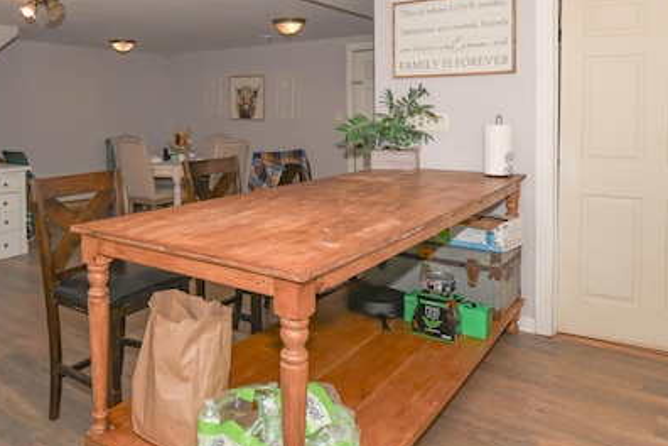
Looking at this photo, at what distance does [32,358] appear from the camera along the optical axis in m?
3.09

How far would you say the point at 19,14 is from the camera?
198 inches

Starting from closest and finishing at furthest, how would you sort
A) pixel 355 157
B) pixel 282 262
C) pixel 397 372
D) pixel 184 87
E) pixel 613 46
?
pixel 282 262, pixel 397 372, pixel 613 46, pixel 355 157, pixel 184 87

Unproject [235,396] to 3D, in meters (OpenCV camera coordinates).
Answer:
(-0.30, 0.52, 1.88)

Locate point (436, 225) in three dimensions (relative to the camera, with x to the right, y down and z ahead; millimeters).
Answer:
(330, 11, 2110)

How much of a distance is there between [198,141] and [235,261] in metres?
7.12

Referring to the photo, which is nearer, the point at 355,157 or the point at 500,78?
the point at 500,78

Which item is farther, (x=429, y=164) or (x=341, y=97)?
(x=341, y=97)

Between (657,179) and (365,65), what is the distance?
411cm

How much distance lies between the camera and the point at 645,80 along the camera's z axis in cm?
321

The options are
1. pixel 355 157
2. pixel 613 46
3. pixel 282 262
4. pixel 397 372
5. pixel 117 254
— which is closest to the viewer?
pixel 282 262

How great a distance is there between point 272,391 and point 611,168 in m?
2.27

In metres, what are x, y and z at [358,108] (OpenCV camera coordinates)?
(0.25, -1.21, 7.01)

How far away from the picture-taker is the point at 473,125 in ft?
11.9

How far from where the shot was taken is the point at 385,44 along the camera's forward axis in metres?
3.89

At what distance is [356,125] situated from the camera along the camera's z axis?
377cm

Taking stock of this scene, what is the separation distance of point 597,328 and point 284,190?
186 cm

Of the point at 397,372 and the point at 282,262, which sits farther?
the point at 397,372

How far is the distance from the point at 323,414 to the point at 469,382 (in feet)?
4.15

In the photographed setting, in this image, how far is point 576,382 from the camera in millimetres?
2889

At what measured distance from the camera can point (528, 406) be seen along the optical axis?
8.67 ft

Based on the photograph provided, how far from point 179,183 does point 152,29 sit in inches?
56.3

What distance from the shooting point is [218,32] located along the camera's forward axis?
640 centimetres
